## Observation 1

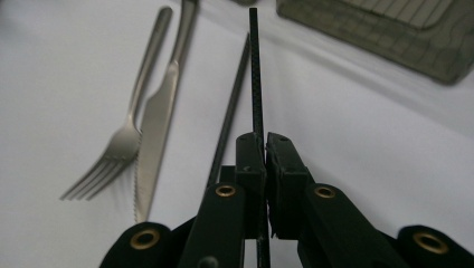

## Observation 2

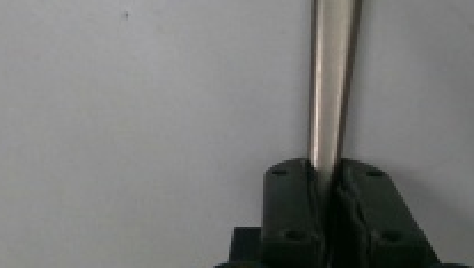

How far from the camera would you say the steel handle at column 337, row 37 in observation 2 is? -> approx. 9.9 cm
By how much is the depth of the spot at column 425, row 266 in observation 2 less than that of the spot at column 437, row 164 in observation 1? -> 6.9 cm
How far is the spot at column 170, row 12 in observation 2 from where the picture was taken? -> approx. 10.8 cm
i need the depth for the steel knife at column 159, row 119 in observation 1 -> approx. 17.5 cm
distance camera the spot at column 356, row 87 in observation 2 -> approx. 10.2 cm
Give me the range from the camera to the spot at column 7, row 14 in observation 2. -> approx. 11.3 cm
